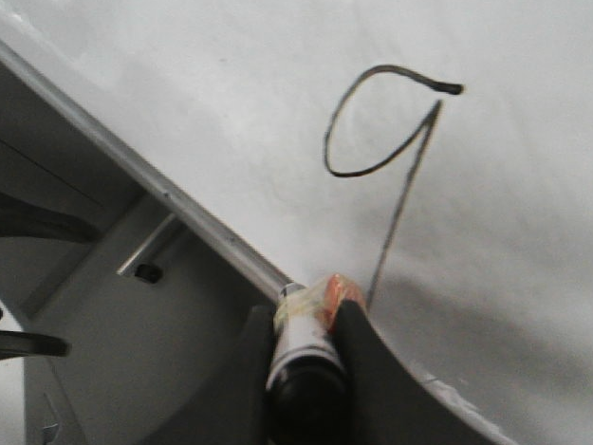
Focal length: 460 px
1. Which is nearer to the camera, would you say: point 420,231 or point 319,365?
point 319,365
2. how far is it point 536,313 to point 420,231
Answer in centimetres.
approx. 5.1 centimeters
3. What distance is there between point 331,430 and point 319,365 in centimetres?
approx. 1.2 centimeters
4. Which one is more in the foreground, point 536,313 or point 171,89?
point 536,313
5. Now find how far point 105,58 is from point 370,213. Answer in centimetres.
approx. 21.9 centimeters
